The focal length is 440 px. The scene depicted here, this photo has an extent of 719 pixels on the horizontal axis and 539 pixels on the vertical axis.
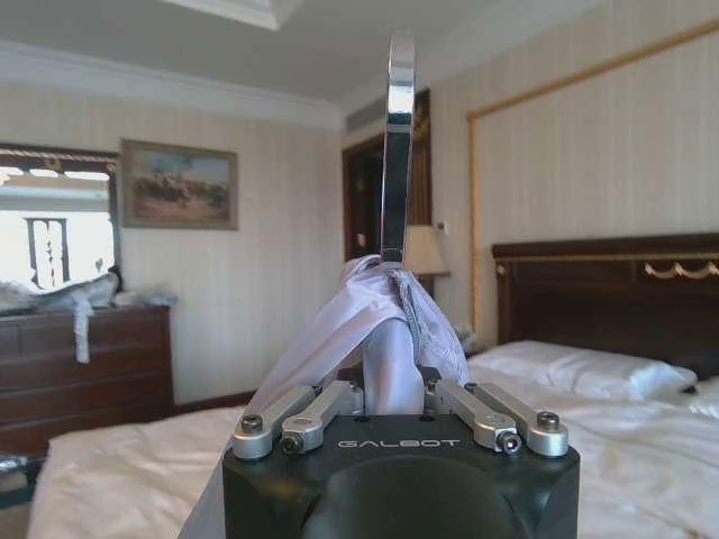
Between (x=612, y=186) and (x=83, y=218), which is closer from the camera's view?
(x=612, y=186)

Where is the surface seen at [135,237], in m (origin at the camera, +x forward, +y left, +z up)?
(3.138, 1.612, 0.271)

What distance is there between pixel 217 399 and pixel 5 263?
167.8cm

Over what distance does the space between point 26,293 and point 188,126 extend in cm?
159.9

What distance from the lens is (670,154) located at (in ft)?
5.98

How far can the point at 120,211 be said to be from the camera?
120.81 inches

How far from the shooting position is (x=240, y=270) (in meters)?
3.56

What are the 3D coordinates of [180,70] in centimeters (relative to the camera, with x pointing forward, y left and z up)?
(317.3, 131.0, 148.3)

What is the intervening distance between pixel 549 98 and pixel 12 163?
124.90 inches

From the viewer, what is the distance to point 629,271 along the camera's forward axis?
75.43 inches

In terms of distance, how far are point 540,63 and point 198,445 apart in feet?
7.76

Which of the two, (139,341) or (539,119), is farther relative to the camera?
(139,341)

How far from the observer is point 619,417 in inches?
47.91

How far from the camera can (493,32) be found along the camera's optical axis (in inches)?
99.48

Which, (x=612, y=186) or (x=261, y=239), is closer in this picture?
(x=612, y=186)

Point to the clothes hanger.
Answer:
(396, 146)

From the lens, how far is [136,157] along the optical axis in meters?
3.12

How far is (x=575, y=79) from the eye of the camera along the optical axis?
2137 millimetres
